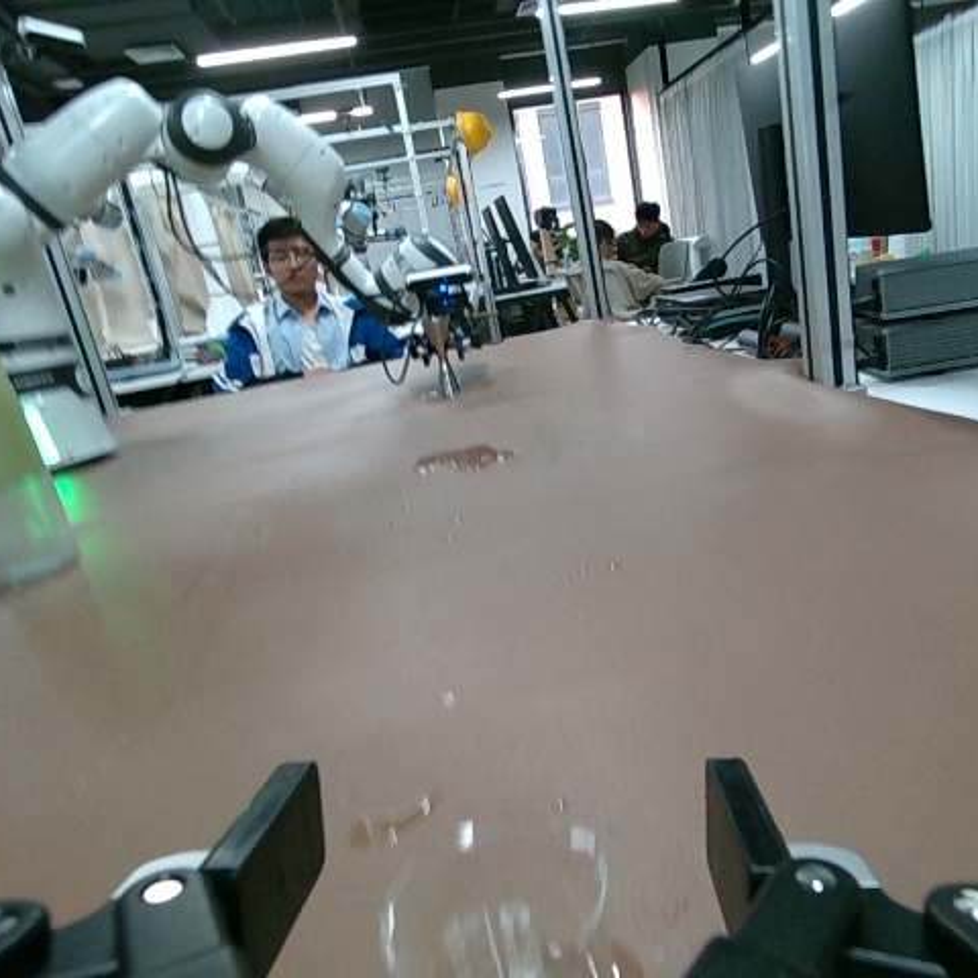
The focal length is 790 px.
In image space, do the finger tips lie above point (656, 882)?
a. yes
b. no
a
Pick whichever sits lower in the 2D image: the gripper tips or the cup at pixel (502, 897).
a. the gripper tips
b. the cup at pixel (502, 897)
b
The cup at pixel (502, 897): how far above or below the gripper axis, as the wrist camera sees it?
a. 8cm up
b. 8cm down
b
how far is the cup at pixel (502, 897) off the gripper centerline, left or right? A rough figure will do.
1cm left
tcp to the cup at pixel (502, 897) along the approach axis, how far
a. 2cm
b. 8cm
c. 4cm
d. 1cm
b
